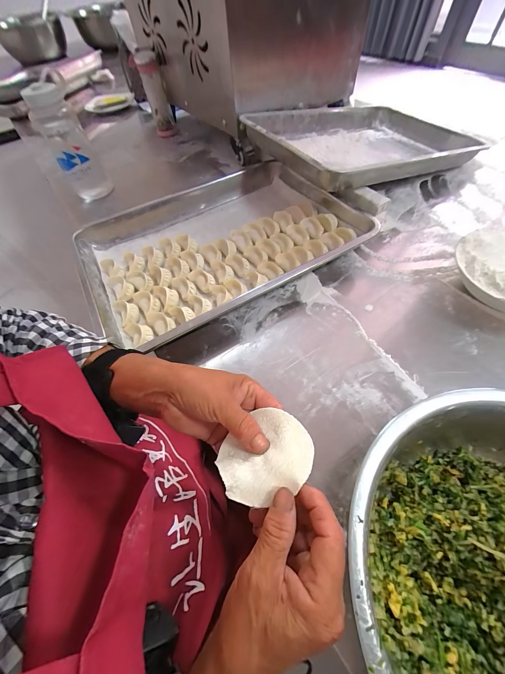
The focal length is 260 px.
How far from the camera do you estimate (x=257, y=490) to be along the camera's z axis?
0.194 m

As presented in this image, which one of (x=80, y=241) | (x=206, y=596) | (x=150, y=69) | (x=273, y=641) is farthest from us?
(x=150, y=69)

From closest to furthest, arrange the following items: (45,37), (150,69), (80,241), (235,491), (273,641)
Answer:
(273,641) → (235,491) → (80,241) → (150,69) → (45,37)

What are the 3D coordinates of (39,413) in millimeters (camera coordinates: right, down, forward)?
(-137, 49, 165)

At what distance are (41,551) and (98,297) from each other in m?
0.347

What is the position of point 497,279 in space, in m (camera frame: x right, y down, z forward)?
(0.328, -0.077, 0.343)

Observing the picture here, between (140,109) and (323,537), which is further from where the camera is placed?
(140,109)

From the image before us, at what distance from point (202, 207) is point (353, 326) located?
42.1 cm

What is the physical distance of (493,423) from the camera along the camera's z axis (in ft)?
0.843

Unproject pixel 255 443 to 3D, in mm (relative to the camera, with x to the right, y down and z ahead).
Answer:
(3, 89, 212)

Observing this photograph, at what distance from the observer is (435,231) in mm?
498

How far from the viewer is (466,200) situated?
21.47 inches

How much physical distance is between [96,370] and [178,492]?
143mm

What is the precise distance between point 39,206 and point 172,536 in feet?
7.709

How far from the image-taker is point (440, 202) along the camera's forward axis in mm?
550

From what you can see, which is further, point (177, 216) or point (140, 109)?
point (140, 109)

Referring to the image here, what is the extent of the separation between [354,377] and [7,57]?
2.189 m

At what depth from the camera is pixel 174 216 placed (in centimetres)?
55.5

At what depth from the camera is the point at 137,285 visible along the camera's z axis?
44.8 cm

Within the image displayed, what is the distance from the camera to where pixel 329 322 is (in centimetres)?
40.2

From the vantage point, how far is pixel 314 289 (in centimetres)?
43.9

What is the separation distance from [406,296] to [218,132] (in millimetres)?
687

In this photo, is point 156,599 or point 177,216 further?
point 177,216
